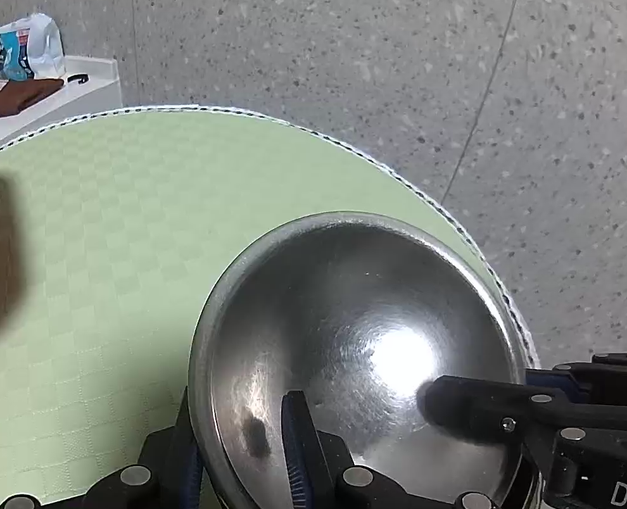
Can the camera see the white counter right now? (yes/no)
Yes.
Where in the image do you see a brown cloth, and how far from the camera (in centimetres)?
(12, 99), 61.0 centimeters
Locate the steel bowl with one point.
(354, 340)
